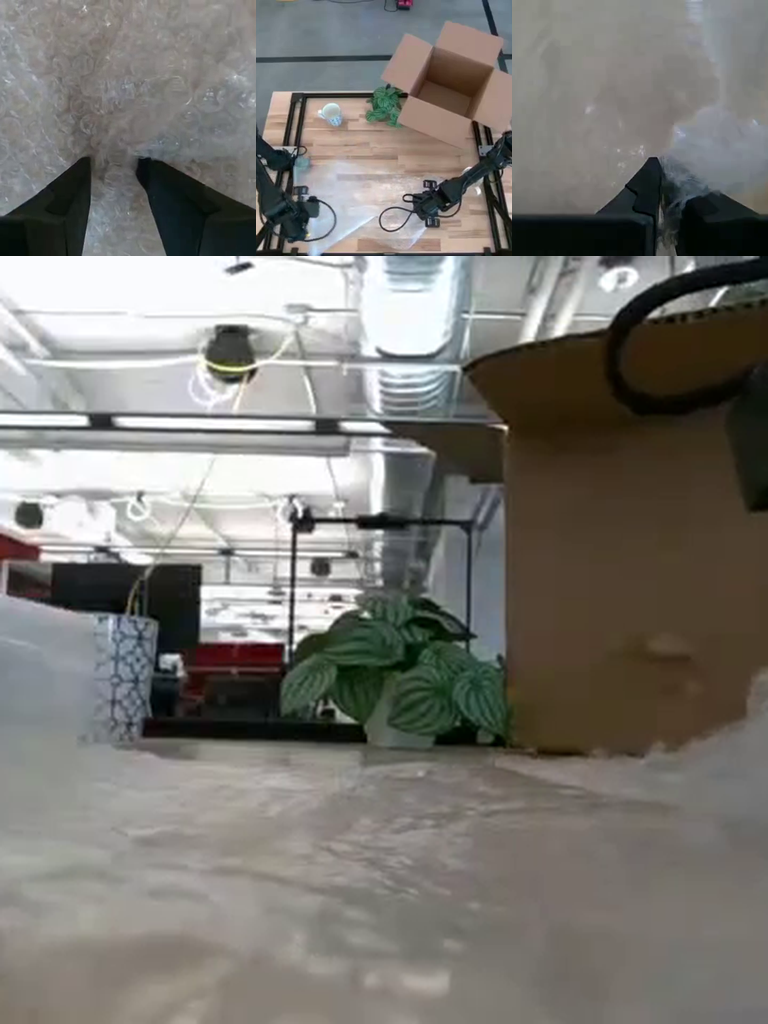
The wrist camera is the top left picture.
Compare the bubble wrap @ (x=112, y=165) with the surface at (x=61, y=231): which one is closer to the camera? Tell me briefly.
That would be the surface at (x=61, y=231).
how far is it the bubble wrap @ (x=112, y=165) to the surface at (x=178, y=176)
Tell me briefly.
roughly 0.031 m
Find the depth of the surface at (x=178, y=176). Tell me briefly.
0.084 m from the camera.
What is the depth value of the surface at (x=60, y=144)? Tell me briefly.
Depth: 0.100 m.
